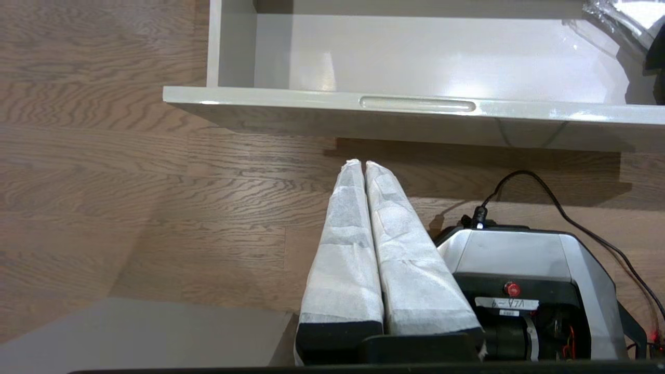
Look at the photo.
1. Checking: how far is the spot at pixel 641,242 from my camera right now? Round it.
Estimated at 91 centimeters.
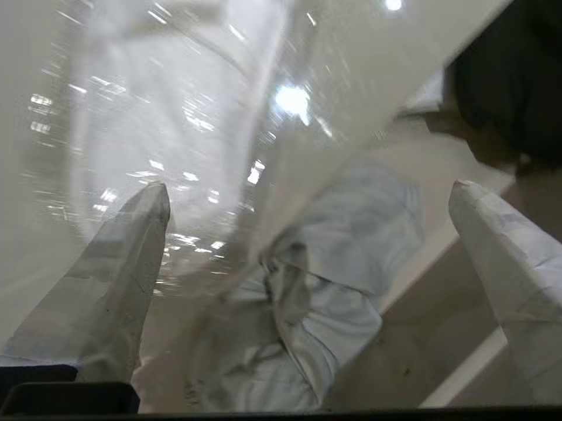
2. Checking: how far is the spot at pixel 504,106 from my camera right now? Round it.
Estimated at 39 centimeters.
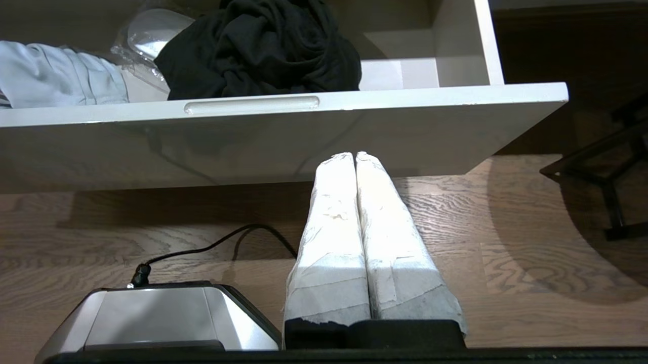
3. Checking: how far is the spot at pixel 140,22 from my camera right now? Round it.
Estimated at 51 centimeters.
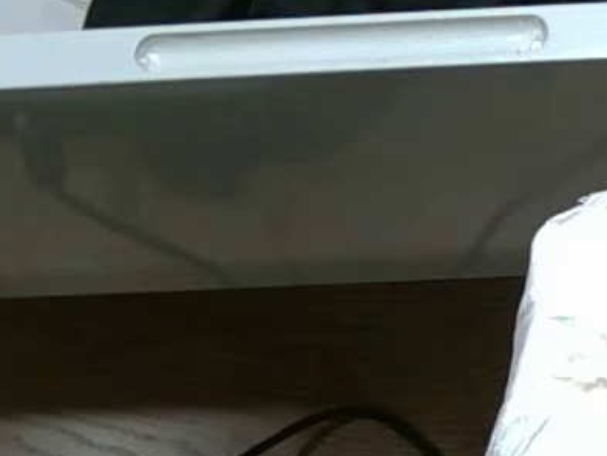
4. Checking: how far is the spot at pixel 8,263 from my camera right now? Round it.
Estimated at 50 centimeters.
